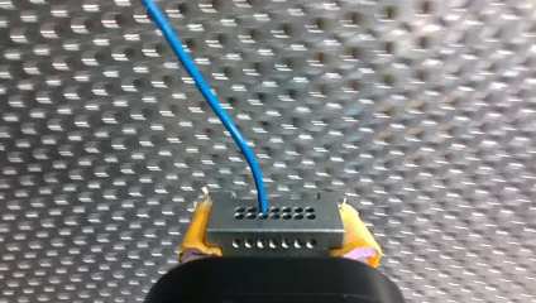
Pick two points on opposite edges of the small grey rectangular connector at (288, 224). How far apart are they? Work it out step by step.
True span ≈ 4.4 cm
Edge pixels: (207, 224), (343, 224)
Apparent span = 343 - 207 = 136 px
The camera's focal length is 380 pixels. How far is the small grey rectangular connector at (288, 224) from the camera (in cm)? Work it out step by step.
Distance from the camera = focal length · true span / apparent span = 380 · 4.4 / 136 = 12.3 cm
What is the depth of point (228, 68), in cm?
24.1
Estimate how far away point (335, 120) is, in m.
0.25
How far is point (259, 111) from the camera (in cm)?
25.3
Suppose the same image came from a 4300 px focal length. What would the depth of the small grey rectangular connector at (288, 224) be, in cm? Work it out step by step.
Distance from the camera = focal length · true span / apparent span = 4300 · 4.4 / 136 = 139.1 cm
